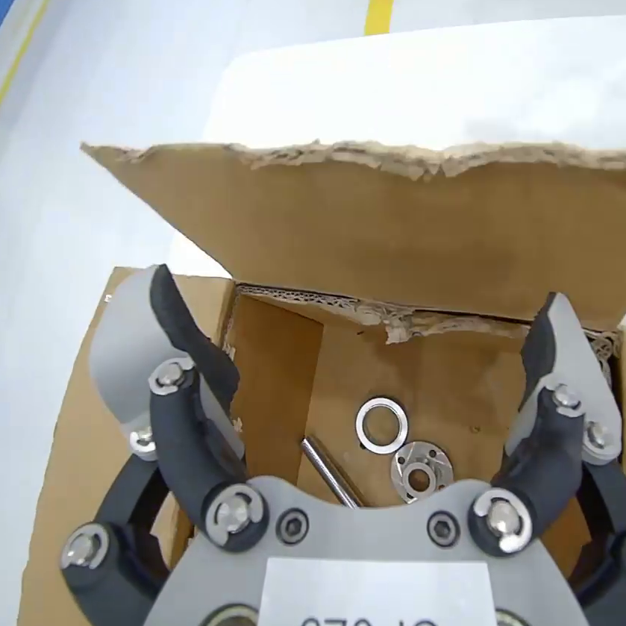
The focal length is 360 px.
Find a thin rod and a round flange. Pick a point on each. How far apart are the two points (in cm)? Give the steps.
Thin rod: pixel (328, 474), depth ~ 34.3 cm
Round flange: pixel (423, 471), depth ~ 32.6 cm
Offset in the image plane ~ 9.0 cm
Depth offset = 34.3 - 32.6 = 1.7 cm
Distance = sqrt(offset in the image plane**2 + depth offset**2) = sqrt(9.0**2 + 1.7**2) = 9.2 cm
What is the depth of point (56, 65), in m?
1.895
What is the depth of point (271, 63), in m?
0.525
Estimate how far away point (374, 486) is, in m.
0.333
